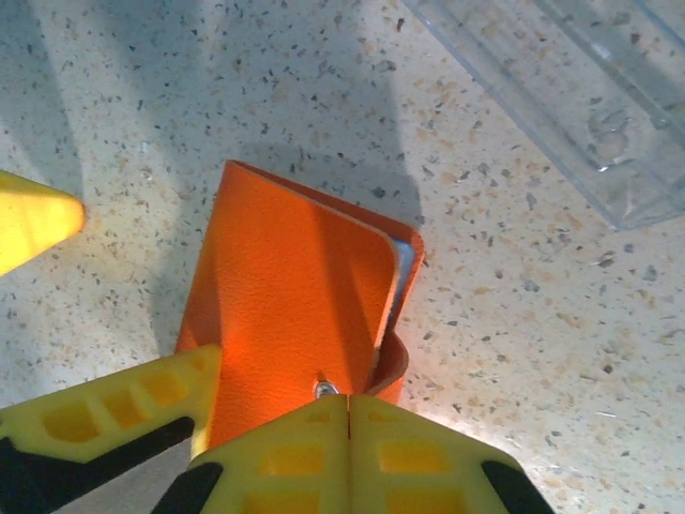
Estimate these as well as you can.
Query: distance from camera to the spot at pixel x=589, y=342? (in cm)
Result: 10.7
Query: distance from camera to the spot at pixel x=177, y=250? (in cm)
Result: 15.9
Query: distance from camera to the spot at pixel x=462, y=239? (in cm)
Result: 11.8
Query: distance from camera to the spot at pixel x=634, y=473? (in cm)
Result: 10.5
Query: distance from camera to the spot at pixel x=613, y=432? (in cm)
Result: 10.6
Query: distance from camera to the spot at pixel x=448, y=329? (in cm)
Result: 12.1
